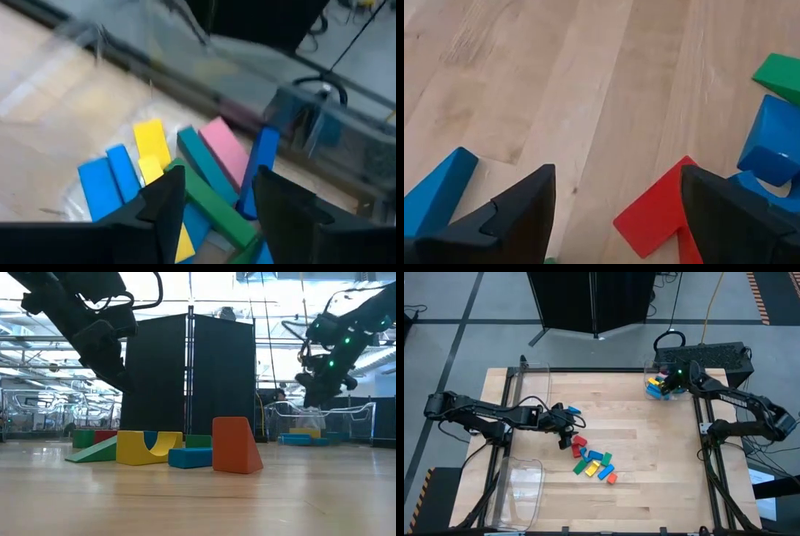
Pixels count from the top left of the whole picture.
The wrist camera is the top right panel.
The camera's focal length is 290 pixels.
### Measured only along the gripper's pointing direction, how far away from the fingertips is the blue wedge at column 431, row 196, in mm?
Looks like 53 mm.

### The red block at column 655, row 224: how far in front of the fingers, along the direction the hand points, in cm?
5.5 cm from the fingertips.

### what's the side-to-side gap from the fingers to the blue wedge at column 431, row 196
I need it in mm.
105 mm left.

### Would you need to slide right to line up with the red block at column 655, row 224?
Yes

